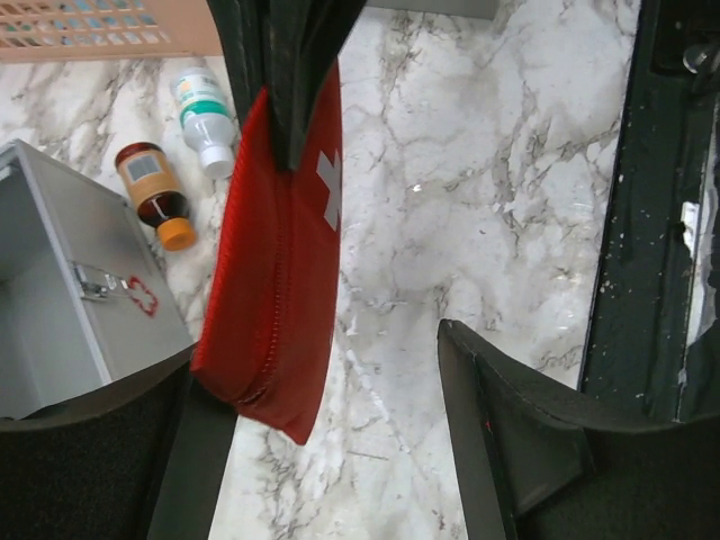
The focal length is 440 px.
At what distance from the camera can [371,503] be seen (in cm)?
33.0

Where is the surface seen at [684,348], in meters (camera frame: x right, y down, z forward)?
(0.230, 0.052, 0.313)

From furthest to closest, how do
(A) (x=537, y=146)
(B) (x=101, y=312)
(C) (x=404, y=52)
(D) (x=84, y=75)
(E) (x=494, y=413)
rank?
(D) (x=84, y=75)
(C) (x=404, y=52)
(A) (x=537, y=146)
(B) (x=101, y=312)
(E) (x=494, y=413)

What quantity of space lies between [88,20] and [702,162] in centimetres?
56.4

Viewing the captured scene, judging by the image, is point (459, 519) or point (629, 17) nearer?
point (459, 519)

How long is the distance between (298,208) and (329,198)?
33 millimetres

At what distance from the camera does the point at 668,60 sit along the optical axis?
13.99 inches

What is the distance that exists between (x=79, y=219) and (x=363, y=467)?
0.285m

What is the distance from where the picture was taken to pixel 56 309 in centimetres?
41.5

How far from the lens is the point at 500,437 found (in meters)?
0.086

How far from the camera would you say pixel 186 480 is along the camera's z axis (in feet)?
0.308

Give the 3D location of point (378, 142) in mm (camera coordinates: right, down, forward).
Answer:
(13, -119, 394)

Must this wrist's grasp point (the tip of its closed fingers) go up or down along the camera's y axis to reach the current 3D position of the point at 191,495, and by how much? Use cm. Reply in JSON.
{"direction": "down", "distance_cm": 3.0}

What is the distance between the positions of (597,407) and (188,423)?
8.2cm

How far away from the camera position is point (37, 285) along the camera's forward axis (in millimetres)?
425

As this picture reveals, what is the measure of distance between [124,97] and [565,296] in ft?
1.550

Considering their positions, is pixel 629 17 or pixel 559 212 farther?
pixel 629 17

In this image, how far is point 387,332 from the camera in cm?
35.6

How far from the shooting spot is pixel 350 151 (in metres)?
0.397

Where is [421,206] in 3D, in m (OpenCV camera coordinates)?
(0.048, -0.059, 0.374)

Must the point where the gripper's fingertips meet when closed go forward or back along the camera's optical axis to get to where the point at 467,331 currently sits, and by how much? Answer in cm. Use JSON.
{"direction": "back", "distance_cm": 1.9}

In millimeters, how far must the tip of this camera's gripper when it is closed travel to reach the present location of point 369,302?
215

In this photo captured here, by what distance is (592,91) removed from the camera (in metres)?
0.368

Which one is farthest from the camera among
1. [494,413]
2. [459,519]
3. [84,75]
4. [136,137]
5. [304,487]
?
[84,75]

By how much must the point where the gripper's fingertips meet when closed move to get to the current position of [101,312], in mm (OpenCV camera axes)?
(-166, 6, 140)

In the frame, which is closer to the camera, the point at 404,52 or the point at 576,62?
the point at 576,62

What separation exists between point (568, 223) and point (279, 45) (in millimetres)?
299
